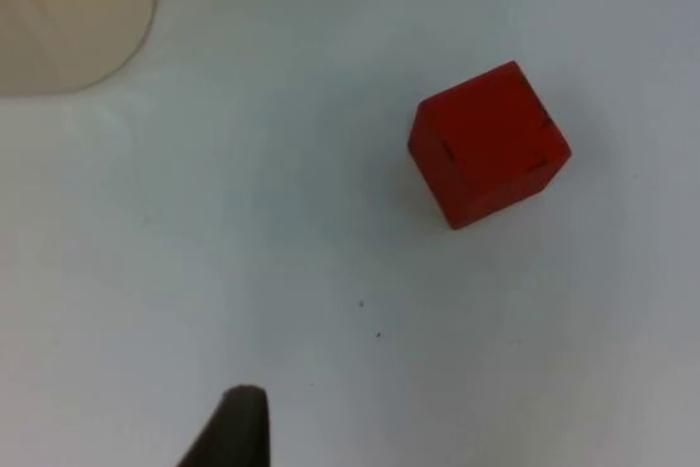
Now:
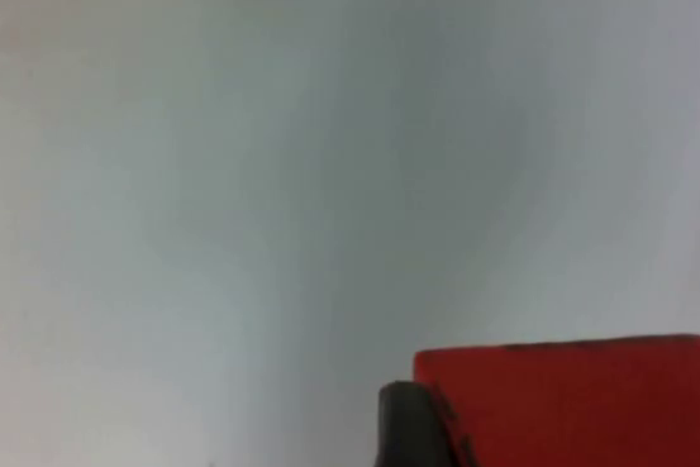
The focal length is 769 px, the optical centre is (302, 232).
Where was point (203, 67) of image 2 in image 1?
[308, 29]
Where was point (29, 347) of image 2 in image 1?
[214, 234]
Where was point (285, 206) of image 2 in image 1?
[382, 110]
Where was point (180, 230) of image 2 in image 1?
[310, 138]
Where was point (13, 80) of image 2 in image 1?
[183, 57]
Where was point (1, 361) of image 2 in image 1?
[195, 246]
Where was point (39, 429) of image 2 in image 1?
[229, 293]
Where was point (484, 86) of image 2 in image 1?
[508, 9]
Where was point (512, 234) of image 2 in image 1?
[555, 103]
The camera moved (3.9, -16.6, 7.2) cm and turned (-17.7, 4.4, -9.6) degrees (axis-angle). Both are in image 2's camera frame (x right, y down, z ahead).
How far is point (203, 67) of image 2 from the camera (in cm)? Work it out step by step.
In image 1: (308, 29)
Lens distortion: small
With the camera's turn undone = (308, 29) rotated by (17.7, -4.4, 9.6) degrees = (306, -257)
Disparity in y = -257 - 67 = -324 px
Pixels from centre = -257 - 232 = -489 px
Depth = (focal length · move down - pixels from centre · move ahead) / disparity = (769 · (-16.6) - (-489) · 7.2) / (-324) = (-12765.4 - (-3520.8)) / (-324) = -9244.6 / (-324) = 28.5 cm
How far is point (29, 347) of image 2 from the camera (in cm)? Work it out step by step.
In image 1: (214, 234)
Lens distortion: small
With the camera's turn undone = (214, 234) rotated by (17.7, -4.4, 9.6) degrees = (169, -33)
Disparity in y = -33 - 347 = -380 px
Pixels from centre = -33 - 232 = -265 px
Depth = (focal length · move down - pixels from centre · move ahead) / disparity = (769 · (-16.6) - (-265) · 7.2) / (-380) = (-12765.4 - (-1908)) / (-380) = -10857.4 / (-380) = 28.6 cm
